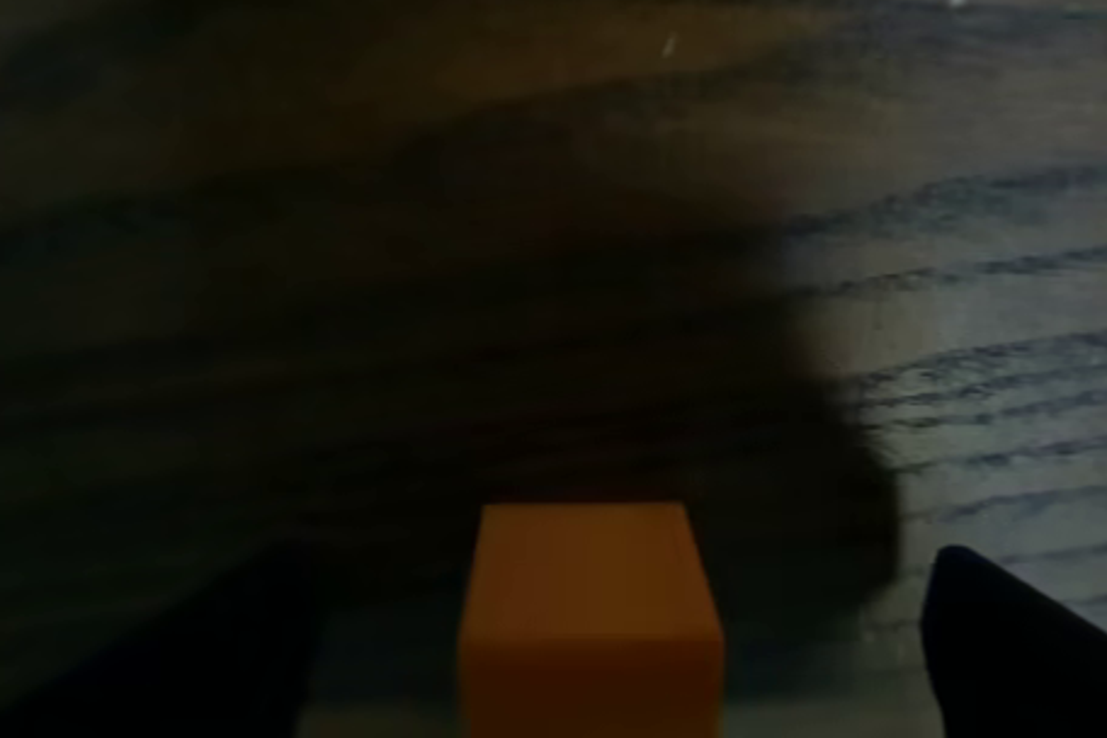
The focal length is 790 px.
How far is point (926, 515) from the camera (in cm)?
10.3
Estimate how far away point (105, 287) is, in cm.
9.0
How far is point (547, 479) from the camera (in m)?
0.099
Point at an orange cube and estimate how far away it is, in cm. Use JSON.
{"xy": [591, 637], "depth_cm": 7.4}
